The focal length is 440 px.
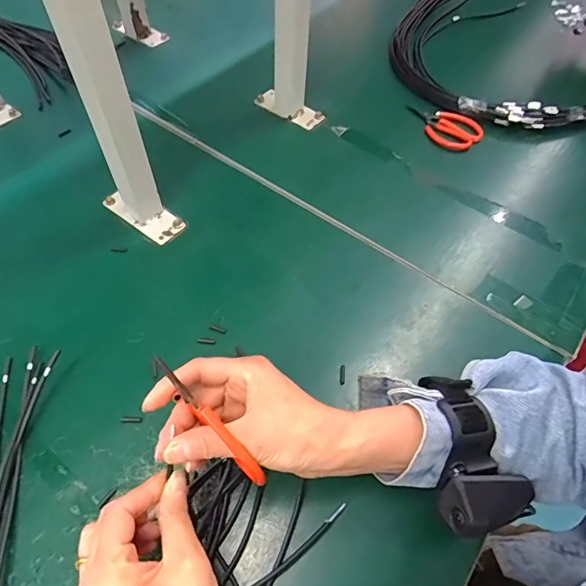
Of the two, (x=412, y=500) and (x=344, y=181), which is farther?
(x=344, y=181)

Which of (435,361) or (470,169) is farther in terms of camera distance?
(470,169)

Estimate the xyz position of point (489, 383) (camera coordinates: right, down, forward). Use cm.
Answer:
(14.5, 6.7, 32.7)

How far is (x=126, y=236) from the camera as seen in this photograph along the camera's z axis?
1.614 feet

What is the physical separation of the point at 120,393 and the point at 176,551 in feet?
0.588

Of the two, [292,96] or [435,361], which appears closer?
[435,361]

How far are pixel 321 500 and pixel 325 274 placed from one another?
218 mm

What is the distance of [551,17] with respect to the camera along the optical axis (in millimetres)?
774

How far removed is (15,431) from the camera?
1.205ft

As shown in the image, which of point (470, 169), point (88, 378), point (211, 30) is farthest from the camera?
point (211, 30)

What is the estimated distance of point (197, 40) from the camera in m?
0.714

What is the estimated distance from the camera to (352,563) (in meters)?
0.321

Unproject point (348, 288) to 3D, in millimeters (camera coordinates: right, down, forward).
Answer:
(58, -4, 459)

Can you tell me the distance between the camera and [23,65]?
66.0 centimetres

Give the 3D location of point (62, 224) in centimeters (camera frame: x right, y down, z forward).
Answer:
(-26.1, -7.8, 50.3)

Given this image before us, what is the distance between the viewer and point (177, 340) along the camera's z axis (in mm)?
420

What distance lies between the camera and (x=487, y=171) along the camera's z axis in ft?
1.806

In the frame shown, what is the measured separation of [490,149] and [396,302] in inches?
11.75

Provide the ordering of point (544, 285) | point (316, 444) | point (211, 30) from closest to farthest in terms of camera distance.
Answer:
point (316, 444) < point (544, 285) < point (211, 30)

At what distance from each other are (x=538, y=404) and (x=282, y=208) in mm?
329

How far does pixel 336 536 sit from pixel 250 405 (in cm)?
13.0

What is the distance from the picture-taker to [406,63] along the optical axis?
2.237 ft

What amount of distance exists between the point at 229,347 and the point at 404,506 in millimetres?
201
